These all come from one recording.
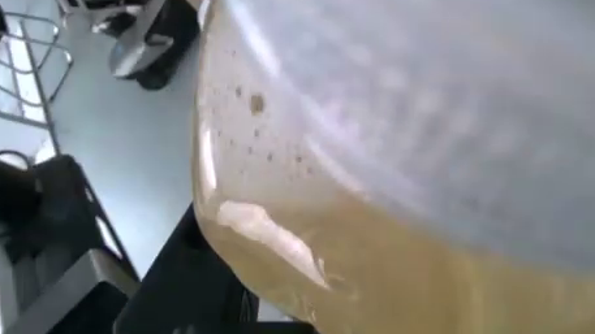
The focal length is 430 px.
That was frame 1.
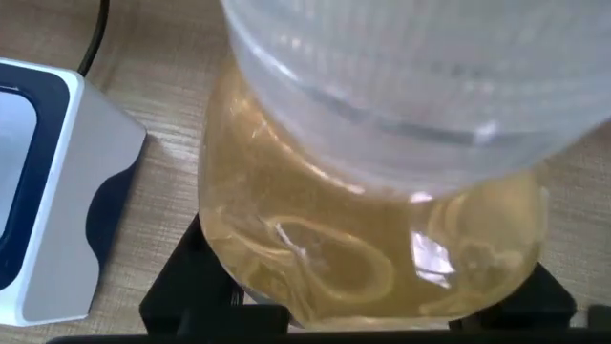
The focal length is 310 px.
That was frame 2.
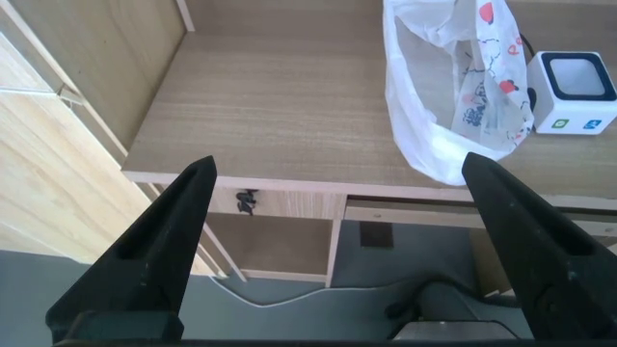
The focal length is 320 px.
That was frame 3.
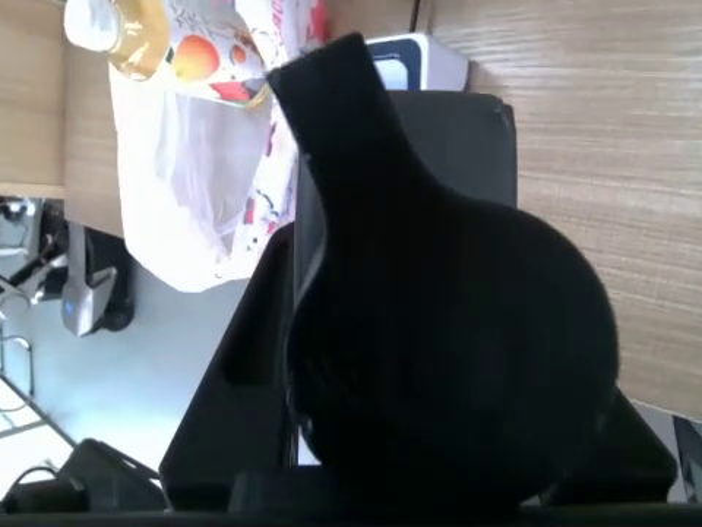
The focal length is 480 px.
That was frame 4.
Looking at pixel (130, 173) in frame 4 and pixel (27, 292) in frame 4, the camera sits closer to pixel (130, 173) in frame 4.
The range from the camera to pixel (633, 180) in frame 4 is 0.30 meters.
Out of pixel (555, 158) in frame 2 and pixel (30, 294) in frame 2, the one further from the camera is pixel (555, 158) in frame 2.
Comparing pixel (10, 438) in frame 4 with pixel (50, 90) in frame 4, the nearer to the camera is pixel (50, 90) in frame 4.
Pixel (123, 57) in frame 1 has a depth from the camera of 1.87 meters.
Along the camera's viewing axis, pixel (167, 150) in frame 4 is 0.48 meters out.
